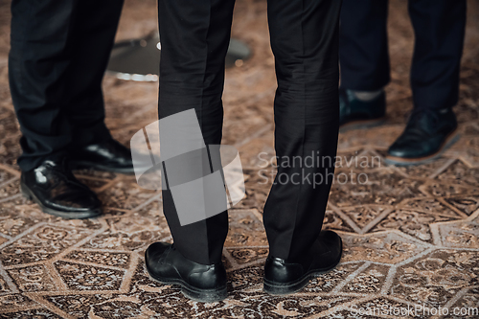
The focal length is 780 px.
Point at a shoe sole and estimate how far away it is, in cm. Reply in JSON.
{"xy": [56, 212], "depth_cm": 241.4}
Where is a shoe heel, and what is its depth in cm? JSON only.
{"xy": [205, 295], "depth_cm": 201.4}
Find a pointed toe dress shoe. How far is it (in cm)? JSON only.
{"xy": [186, 273], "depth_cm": 202.1}
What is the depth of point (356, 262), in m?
2.19
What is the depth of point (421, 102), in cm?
288.1
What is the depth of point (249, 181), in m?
2.66
